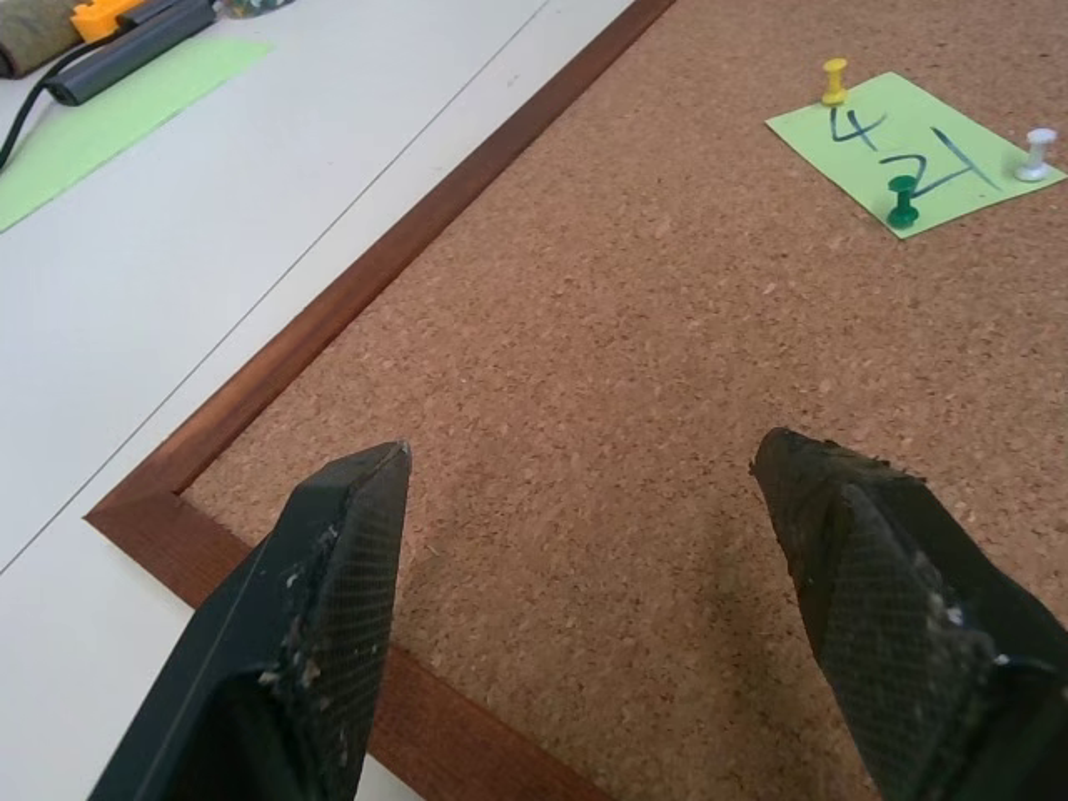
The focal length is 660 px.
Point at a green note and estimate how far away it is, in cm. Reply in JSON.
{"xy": [910, 147], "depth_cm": 20.1}
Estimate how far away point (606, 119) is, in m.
0.25
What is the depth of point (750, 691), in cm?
11.7
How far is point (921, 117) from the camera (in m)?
0.21
